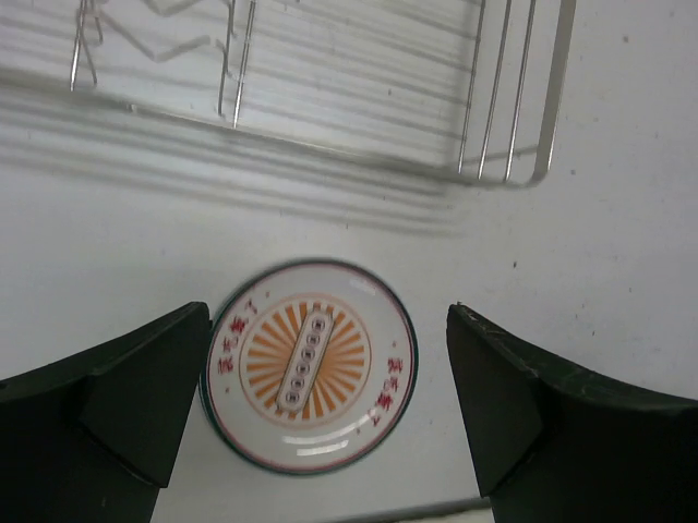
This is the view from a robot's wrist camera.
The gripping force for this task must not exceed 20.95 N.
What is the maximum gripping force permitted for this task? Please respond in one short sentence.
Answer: The maximum permitted gripping force is 20.95 N.
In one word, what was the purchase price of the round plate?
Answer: Indeterminable
Which sits closer to the camera, the spot at pixel x=105, y=375 or the spot at pixel x=238, y=83, in this frame? Reply in plain English.
Answer: It looks like the spot at pixel x=105, y=375 is nearer.
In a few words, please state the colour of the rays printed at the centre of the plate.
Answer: Orange
farther from camera: the spot at pixel x=601, y=459 or the sunburst plate near x=311, y=365? Reply in plain English.
Answer: The sunburst plate near x=311, y=365 is farther.
Which of the spot at pixel x=261, y=369 or the spot at pixel x=127, y=376 is the shorter distance from the camera? Reply in plain English.
Answer: It's the spot at pixel x=127, y=376.
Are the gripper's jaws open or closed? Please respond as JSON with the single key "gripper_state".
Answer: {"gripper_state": "open"}
